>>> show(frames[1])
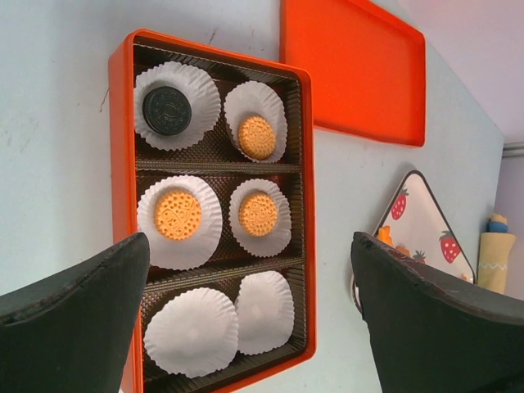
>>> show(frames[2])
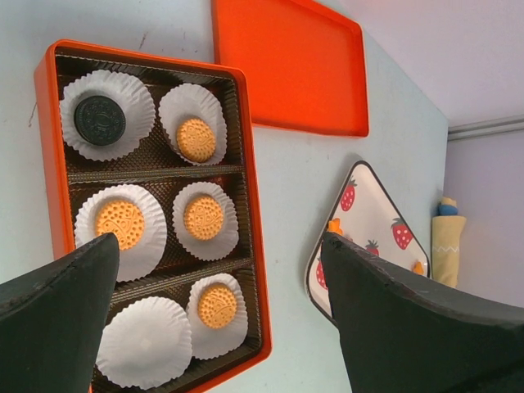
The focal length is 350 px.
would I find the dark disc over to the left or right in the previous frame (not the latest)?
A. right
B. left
B. left
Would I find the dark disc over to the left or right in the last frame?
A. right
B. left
B. left
